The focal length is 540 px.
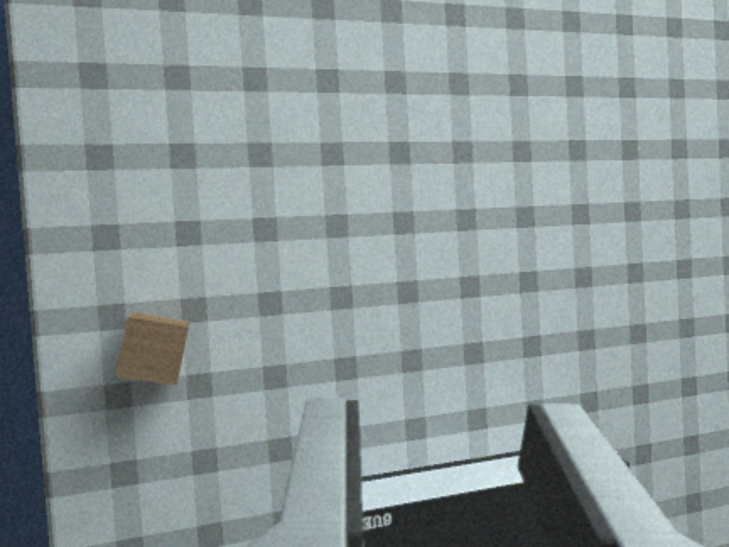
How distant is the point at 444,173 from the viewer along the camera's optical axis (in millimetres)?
241

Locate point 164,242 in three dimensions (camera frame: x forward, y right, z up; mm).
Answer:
(204, -77, 12)

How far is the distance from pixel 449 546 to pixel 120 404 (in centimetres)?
13.8

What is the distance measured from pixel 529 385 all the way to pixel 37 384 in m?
0.207

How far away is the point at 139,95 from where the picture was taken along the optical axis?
20.0cm

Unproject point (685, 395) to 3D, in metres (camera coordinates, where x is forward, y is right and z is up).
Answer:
(0.285, 0.163, -0.062)

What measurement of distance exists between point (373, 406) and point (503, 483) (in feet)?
0.200

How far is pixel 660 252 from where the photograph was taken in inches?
10.95

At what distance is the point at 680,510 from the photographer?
0.285m

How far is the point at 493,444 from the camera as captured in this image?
0.821ft

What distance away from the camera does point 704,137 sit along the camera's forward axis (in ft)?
0.937

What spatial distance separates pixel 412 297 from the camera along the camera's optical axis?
23.7cm

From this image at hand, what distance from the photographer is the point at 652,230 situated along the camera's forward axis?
0.907 feet
